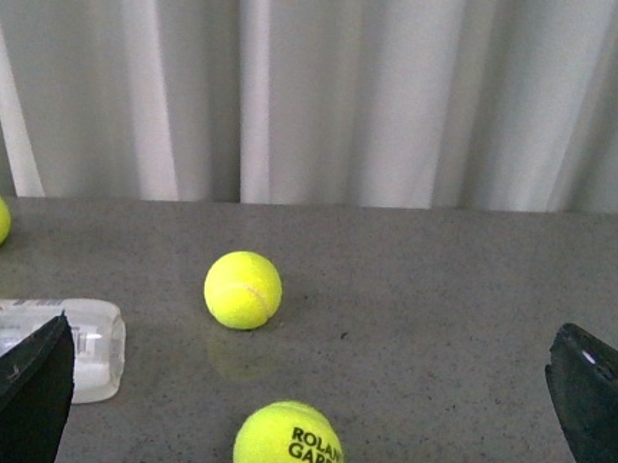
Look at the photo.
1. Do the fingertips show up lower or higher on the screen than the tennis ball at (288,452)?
higher
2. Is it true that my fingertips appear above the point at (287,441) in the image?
yes
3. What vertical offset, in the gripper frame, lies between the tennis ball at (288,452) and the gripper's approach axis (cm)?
21.7 centimeters down
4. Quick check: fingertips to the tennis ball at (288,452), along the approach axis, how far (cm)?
~13.8 centimeters
